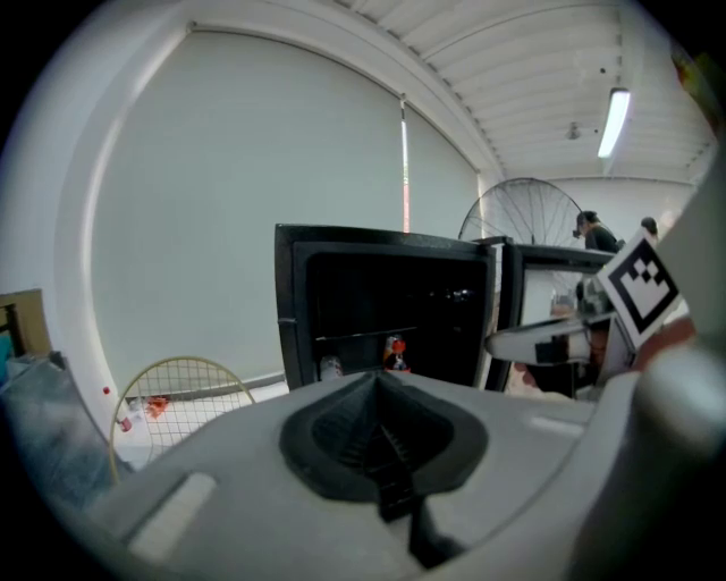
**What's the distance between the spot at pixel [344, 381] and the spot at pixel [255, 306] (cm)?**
78.9

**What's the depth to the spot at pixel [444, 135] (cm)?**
150.0

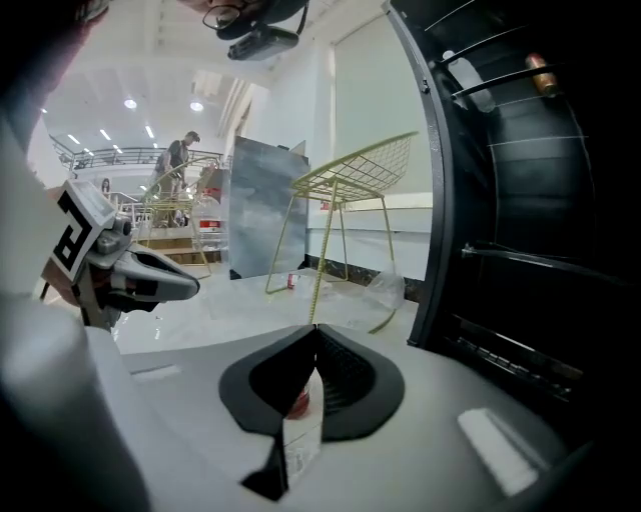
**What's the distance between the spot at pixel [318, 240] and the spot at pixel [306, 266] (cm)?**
22.8

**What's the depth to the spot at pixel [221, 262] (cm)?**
114.4

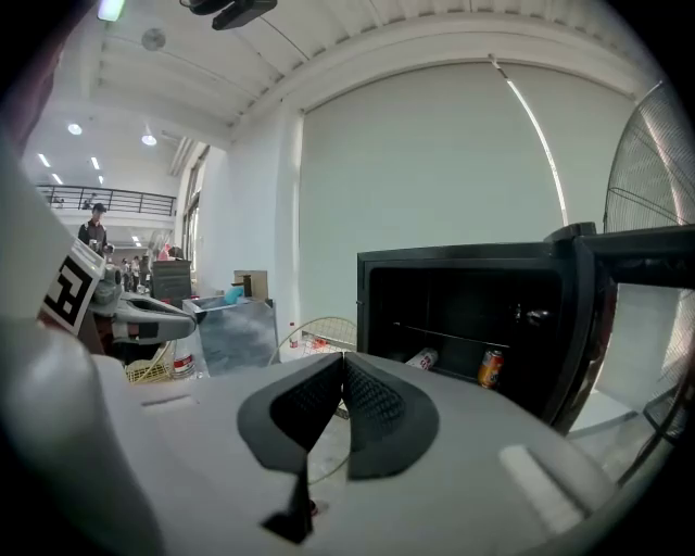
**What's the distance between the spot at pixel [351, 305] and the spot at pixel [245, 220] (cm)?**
120.6

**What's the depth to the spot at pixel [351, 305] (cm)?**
105.8

